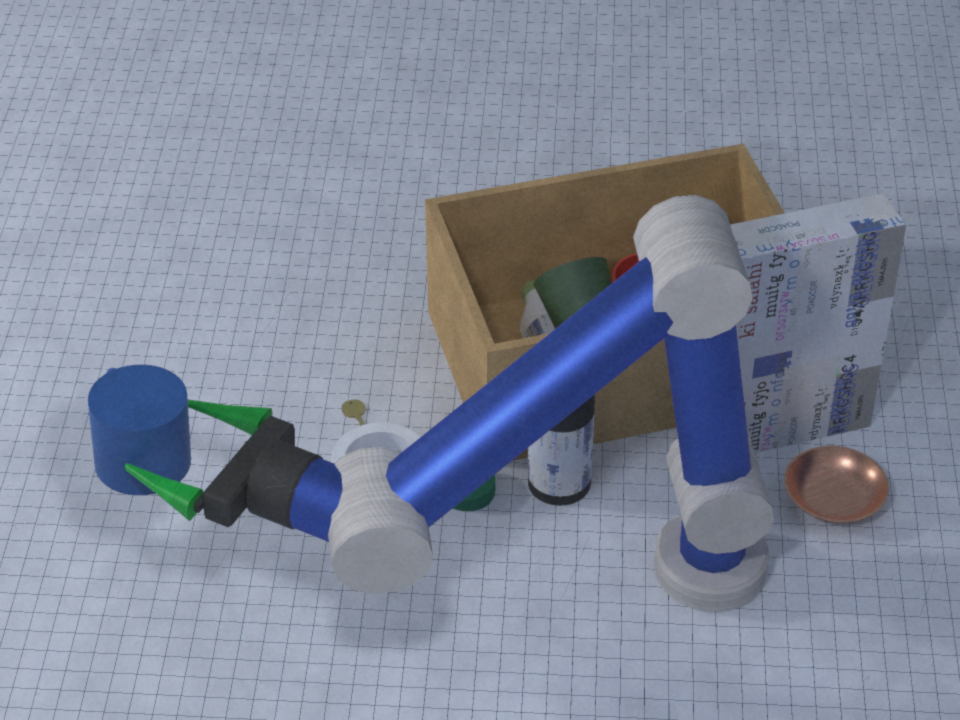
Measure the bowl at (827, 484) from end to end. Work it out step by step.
True span ≈ 11.1 cm
Edges: (784, 484), (888, 484)
Apparent span = 888 - 784 = 104 px
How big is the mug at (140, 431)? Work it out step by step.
True span ≈ 11.9 cm
Edges: (135, 365), (145, 494)
Apparent span = √((145 - 135)² + (494 - 365)²) = 129 px
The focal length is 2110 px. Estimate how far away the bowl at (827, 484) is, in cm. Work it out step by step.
Distance = focal length × true span / apparent span = 2110 × 11.1 / 104 = 225.2 cm
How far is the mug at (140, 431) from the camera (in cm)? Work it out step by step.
Distance = focal length × true span / apparent span = 2110 × 11.9 / 129 = 194.6 cm
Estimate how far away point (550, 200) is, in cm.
240.1
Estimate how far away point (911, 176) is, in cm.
266.2
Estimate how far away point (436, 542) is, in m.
2.219
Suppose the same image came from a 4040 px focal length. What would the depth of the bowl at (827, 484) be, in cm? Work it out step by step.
Distance = focal length × true span / apparent span = 4040 × 11.1 / 104 = 431.2 cm
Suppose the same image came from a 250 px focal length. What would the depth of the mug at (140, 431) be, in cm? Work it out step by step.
Distance = focal length × true span / apparent span = 250 × 11.9 / 129 = 23.1 cm
